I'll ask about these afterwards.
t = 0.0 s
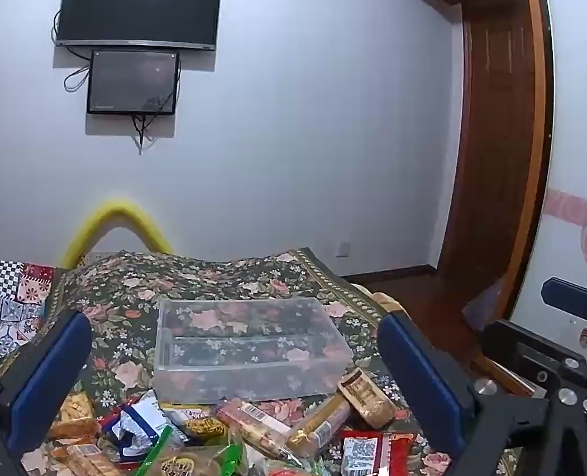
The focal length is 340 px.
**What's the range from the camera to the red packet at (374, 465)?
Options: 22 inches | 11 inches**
11 inches

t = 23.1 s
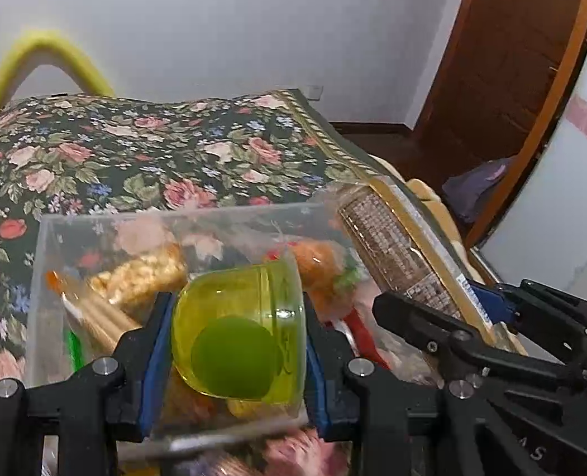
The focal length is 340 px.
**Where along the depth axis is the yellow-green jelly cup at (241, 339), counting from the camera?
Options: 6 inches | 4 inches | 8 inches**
4 inches

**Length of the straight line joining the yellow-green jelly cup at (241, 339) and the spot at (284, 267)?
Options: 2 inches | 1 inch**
1 inch

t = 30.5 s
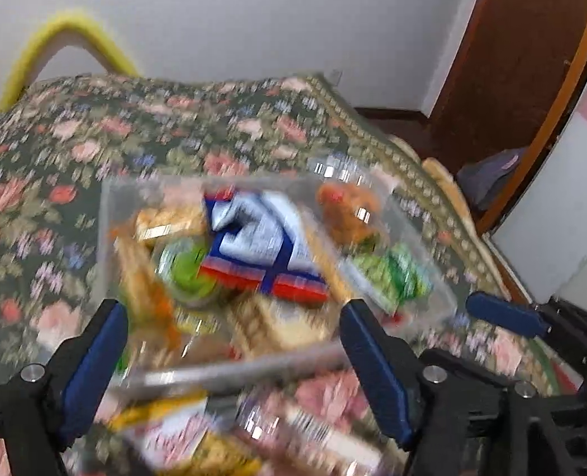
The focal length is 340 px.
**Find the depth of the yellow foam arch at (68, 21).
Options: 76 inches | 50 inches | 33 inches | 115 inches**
33 inches

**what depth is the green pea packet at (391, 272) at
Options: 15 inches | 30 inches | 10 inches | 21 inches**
10 inches

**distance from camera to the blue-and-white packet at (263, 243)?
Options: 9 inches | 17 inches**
9 inches

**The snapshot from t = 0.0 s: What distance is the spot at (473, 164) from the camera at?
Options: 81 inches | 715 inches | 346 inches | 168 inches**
81 inches

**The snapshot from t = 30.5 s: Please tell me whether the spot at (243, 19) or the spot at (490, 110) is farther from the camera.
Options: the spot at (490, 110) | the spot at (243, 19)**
the spot at (490, 110)

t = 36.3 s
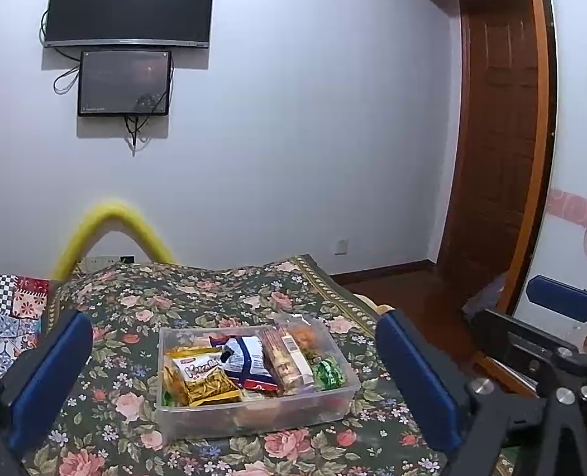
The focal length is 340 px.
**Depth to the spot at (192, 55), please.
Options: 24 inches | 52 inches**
52 inches

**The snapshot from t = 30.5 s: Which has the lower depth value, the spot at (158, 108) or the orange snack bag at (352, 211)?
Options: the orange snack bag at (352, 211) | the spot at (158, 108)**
the orange snack bag at (352, 211)

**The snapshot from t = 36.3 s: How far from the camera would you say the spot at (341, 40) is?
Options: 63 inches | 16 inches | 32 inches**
63 inches

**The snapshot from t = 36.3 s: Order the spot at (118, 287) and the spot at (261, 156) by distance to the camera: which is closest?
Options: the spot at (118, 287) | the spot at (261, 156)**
the spot at (118, 287)

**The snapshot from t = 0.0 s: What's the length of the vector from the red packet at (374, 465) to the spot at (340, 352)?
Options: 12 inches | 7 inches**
7 inches

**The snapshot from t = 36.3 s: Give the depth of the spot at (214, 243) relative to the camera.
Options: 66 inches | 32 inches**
66 inches

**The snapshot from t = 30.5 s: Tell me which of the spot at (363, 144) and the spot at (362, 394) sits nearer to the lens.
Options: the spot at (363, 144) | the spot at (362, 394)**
the spot at (362, 394)

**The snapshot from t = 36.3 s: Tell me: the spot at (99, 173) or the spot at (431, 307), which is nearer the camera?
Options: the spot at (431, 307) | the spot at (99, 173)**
the spot at (99, 173)

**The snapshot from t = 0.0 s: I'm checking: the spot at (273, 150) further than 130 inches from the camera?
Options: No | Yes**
No

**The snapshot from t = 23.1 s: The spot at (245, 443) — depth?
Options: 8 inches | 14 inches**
8 inches

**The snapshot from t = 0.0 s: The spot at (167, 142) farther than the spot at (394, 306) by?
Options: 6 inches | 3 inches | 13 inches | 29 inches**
29 inches

